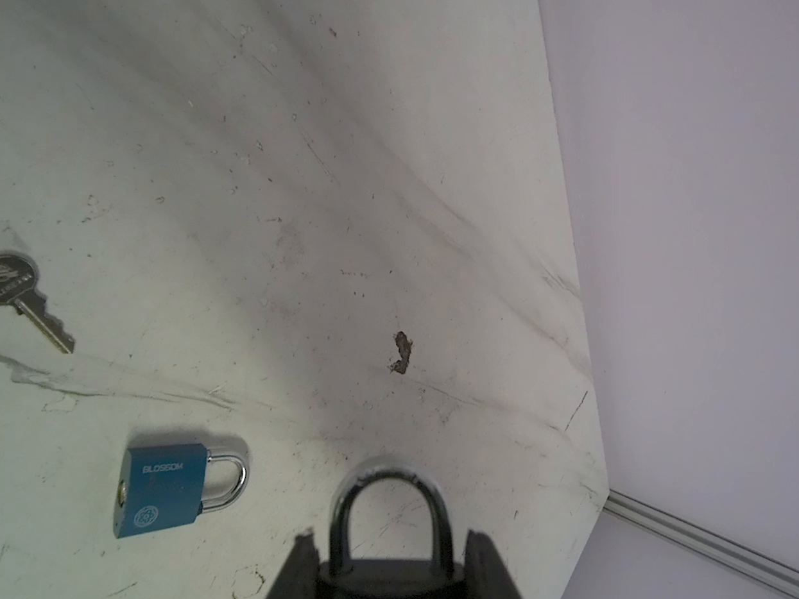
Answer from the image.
Which word wrongly describes where the small key located at (14, 292) is relative to the blue lock, right or left? -> right
After swapping the small key located at (14, 292) with the blue lock, is the blue lock on the right or left side of the small key located at (14, 292), as seen by the camera? -> left
